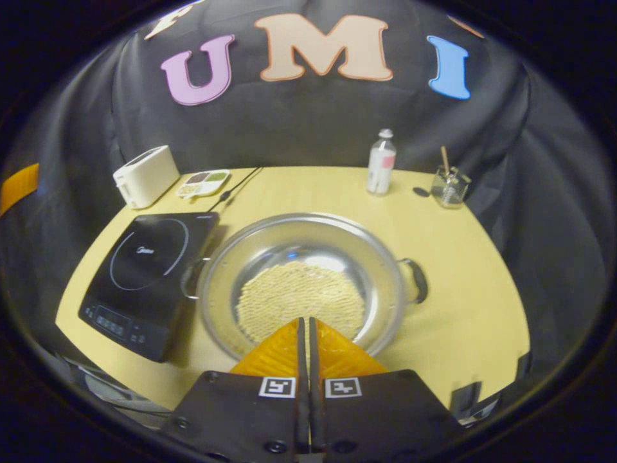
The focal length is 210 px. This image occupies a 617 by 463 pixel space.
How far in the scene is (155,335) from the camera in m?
0.195

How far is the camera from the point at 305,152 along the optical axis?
25.14 inches

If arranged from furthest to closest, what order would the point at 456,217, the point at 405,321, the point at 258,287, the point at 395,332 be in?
the point at 456,217, the point at 258,287, the point at 405,321, the point at 395,332

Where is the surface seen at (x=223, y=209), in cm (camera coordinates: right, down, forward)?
(-22.2, -6.5, 50.8)

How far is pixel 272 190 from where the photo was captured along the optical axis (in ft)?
1.873

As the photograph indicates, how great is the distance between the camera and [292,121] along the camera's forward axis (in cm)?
55.3

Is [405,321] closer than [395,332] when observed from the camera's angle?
No

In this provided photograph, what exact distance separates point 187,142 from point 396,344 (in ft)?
2.807

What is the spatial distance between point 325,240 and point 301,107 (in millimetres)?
473

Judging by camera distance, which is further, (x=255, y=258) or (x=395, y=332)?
(x=255, y=258)

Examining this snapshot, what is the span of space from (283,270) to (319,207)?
0.216 metres

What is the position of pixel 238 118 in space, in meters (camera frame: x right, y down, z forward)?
(-0.221, -0.410, 0.541)

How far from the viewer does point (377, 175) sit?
0.493m

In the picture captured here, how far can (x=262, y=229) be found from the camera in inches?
13.20

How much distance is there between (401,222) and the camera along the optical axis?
0.454m

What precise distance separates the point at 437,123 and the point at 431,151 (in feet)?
0.406

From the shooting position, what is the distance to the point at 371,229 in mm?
437

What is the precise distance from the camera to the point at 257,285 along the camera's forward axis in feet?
1.093

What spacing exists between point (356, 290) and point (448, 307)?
177mm

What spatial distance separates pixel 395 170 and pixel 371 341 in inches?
25.53

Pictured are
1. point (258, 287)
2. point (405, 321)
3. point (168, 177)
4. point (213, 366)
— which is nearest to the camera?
point (213, 366)

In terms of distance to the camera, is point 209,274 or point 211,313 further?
point 209,274

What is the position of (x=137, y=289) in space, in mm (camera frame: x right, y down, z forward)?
(-292, 109, 250)
